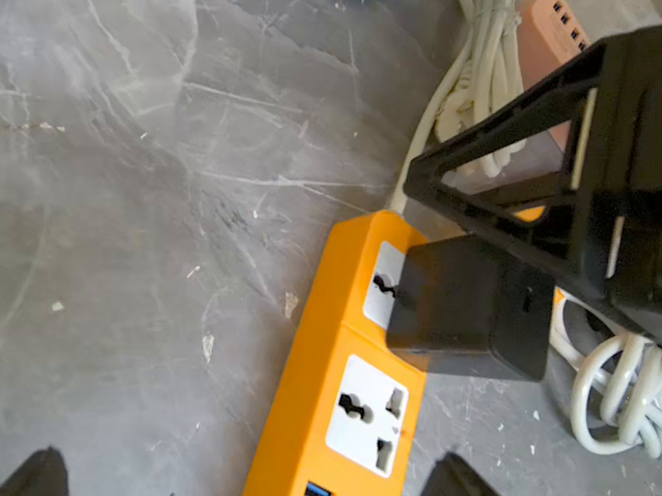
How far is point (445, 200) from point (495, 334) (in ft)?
0.166

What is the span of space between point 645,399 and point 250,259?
0.224 m

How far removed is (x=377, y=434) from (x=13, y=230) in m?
0.153

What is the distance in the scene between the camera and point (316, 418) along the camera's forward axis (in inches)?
7.03

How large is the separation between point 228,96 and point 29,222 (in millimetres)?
103

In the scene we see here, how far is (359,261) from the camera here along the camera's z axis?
19.9 centimetres

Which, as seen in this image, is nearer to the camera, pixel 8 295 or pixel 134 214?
pixel 8 295

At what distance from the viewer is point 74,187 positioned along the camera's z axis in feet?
0.545

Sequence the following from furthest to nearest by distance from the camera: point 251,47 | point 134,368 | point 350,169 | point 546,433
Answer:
point 546,433 > point 350,169 > point 251,47 > point 134,368

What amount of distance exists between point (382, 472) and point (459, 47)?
0.819 feet

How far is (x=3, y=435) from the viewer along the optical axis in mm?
143

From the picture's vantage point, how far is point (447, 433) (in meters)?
0.263

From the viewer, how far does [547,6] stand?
1.090ft

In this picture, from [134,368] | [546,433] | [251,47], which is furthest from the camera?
[546,433]

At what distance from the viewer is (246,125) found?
218 mm

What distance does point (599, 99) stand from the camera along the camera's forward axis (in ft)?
0.516

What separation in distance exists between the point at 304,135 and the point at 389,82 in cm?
7.3

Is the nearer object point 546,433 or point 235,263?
point 235,263

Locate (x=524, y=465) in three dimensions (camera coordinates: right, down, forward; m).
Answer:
(0.100, 0.109, 0.294)

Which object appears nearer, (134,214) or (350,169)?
(134,214)

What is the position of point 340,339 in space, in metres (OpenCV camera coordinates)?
(0.002, 0.032, 0.189)

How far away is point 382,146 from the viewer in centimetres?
26.9

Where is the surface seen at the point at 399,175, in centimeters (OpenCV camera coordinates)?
(3.5, -3.8, 27.0)
